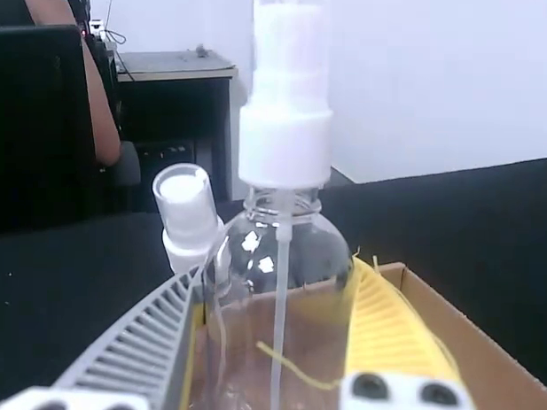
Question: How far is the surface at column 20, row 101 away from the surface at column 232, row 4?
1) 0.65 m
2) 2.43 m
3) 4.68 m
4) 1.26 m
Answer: 4)

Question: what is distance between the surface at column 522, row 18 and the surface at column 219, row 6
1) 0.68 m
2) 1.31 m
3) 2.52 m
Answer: 2)

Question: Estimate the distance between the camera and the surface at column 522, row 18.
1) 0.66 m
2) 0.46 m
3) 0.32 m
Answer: 1)

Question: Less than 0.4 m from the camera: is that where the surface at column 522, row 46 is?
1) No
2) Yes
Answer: 1)

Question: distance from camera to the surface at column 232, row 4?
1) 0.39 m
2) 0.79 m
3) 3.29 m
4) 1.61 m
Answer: 4)

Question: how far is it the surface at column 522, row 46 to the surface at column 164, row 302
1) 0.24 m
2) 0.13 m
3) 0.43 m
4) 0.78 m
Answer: 4)

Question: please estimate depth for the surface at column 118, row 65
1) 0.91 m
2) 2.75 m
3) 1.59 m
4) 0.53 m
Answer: 3)

